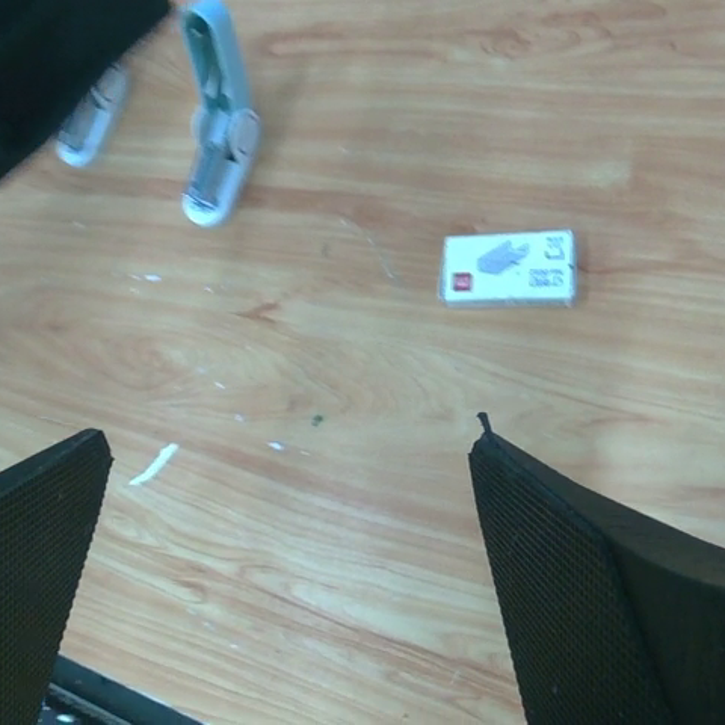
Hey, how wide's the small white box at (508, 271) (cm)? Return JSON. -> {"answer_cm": 3.2}
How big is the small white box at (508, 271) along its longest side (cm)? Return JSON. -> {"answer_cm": 5.6}
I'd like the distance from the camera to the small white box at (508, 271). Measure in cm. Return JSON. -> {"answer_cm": 28.4}
